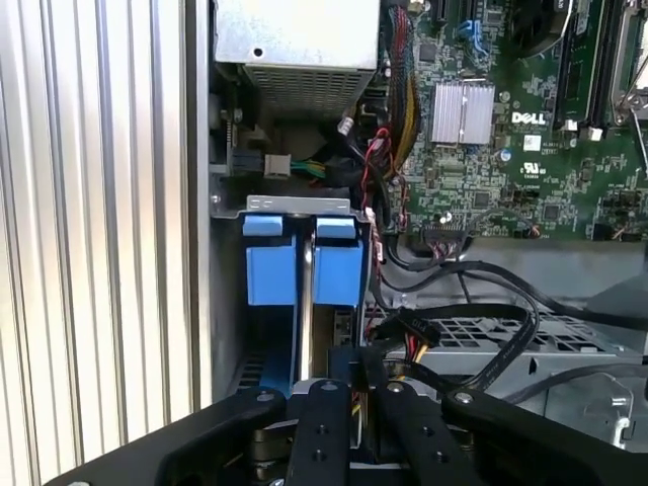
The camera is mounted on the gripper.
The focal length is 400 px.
The disk located at <271, 275> is at a depth of 0.176m.
Point <128, 137> appears at a camera distance of 0.318m.
When point <472, 91> and point <385, 342> are compared by distance to the camera, the closer is point <385, 342>.
